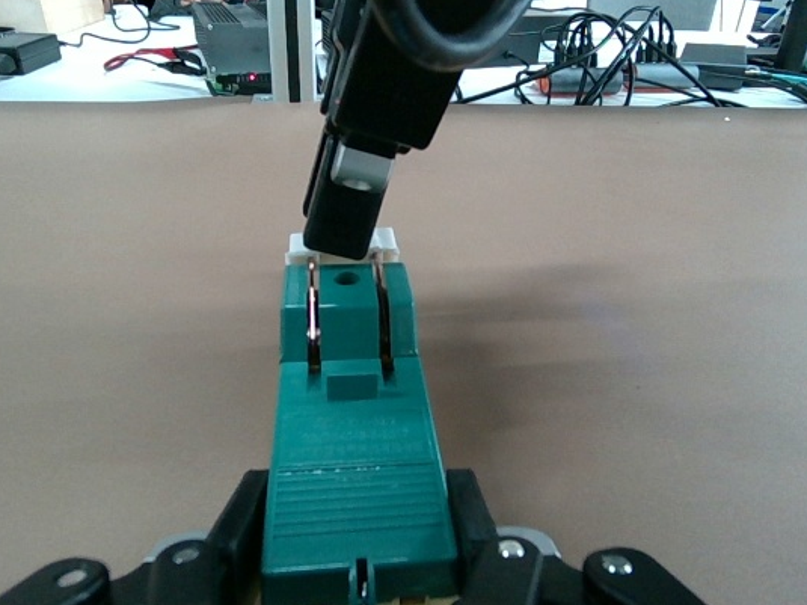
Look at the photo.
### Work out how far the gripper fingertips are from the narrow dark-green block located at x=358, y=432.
Measured from the fingertips, the narrow dark-green block located at x=358, y=432 is 28 mm away.

